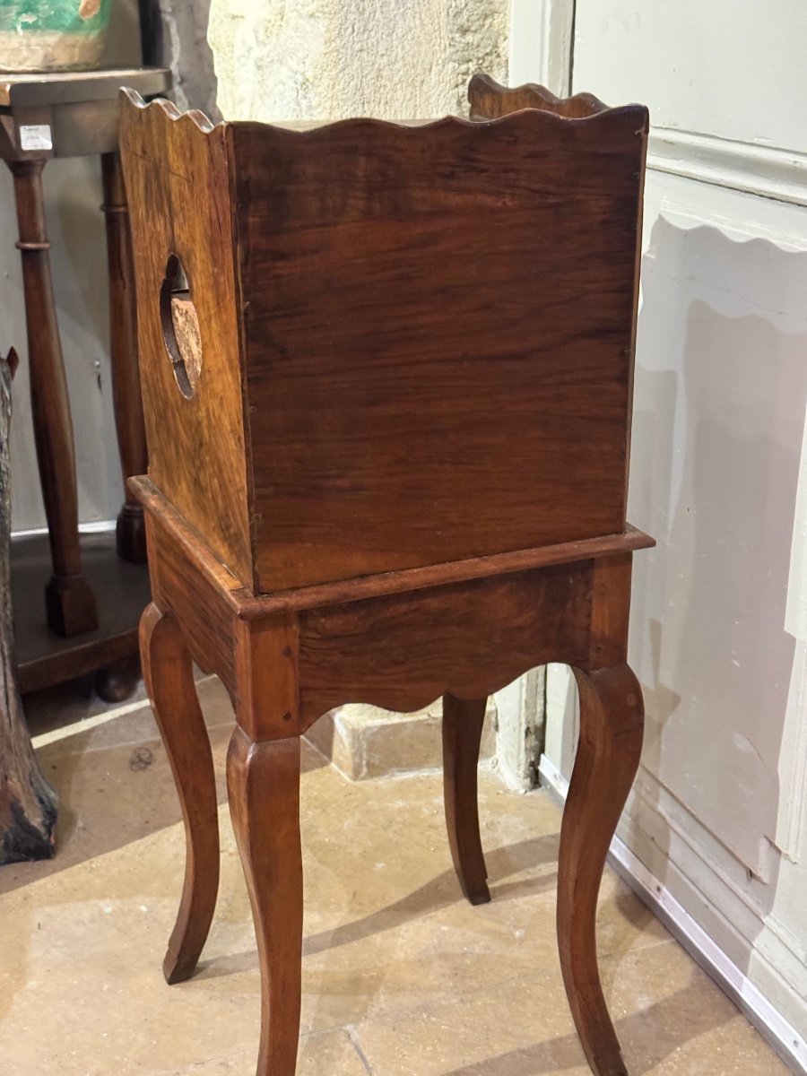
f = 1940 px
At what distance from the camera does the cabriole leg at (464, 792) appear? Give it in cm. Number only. 195.9
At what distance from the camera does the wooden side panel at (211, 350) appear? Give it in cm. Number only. 150.0
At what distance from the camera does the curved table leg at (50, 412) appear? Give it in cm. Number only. 228.5
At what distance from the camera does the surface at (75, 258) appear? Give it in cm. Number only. 263.3
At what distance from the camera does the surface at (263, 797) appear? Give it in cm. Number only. 155.5
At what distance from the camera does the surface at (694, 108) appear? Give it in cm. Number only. 171.8
